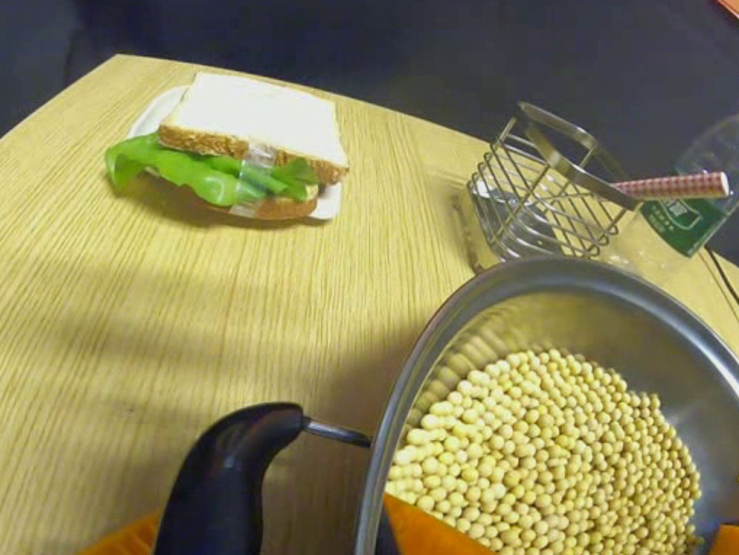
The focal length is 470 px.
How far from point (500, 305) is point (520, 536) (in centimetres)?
11.3

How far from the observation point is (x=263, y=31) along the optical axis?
45.3cm

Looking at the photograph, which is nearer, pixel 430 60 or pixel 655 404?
pixel 655 404

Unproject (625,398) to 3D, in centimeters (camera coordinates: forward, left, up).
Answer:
(23.3, -15.3, -7.4)

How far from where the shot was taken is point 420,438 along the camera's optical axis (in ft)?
0.585

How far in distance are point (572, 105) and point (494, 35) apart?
0.138 metres

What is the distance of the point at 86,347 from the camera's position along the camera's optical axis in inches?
6.11

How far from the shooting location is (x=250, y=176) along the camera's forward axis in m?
0.219

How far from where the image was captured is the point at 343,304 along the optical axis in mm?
228

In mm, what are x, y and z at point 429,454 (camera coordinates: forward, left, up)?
(175, -27, -80)

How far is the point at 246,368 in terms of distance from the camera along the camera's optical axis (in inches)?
7.09

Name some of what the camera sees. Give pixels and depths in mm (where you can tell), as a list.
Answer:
- steel pot (738,413)
- sandwich (233,154): 224 mm

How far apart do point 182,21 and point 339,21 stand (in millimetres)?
182

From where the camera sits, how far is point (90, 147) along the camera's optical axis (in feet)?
0.804

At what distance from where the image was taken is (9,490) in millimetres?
103

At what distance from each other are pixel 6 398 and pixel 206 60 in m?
0.500

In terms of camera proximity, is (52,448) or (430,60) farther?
(430,60)

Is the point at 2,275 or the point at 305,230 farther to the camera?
the point at 305,230
